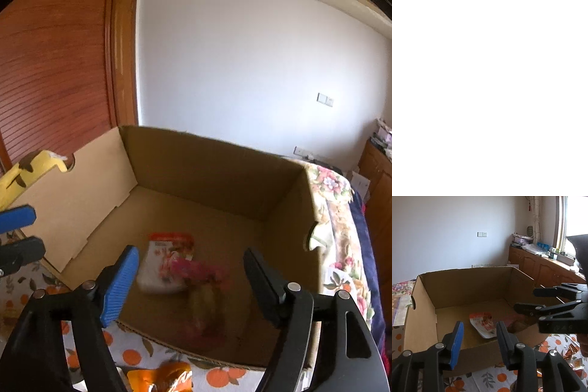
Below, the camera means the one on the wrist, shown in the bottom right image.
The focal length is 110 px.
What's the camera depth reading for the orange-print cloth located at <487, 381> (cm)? About 17.2 centimeters
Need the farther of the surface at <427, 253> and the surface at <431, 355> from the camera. The surface at <427, 253>
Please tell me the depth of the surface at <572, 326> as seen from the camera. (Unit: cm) About 9.4 centimeters
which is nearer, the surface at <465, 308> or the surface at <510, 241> The surface at <465, 308>
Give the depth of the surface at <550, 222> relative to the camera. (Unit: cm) About 143.2 centimeters
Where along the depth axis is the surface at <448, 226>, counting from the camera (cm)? About 144.9 centimeters
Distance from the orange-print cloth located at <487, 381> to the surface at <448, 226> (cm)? About 188.3 centimeters
